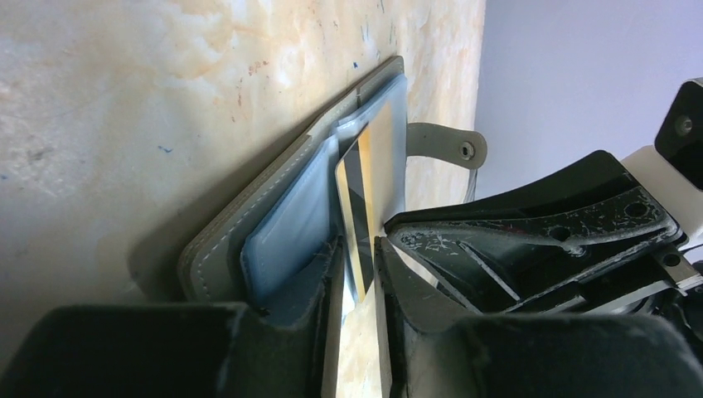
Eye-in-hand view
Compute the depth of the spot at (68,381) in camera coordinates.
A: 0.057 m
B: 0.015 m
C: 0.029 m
C

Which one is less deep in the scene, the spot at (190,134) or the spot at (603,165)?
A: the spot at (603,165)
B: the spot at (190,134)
B

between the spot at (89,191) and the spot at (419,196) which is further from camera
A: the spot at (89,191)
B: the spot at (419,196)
B

